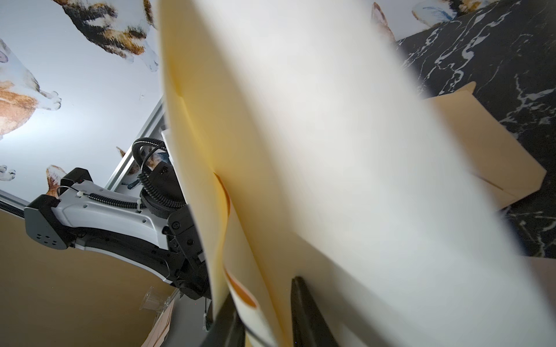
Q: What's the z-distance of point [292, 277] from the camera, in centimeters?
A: Estimated at 8.9 centimeters.
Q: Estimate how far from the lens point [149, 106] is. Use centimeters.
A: Roughly 61.1 centimeters.
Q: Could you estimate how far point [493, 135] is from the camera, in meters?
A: Looks like 0.214 meters.
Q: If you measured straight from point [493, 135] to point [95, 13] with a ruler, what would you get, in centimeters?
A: Straight line: 85.7 centimeters.
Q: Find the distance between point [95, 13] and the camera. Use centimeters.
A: 52.0 centimeters.
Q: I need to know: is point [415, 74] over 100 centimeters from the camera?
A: no
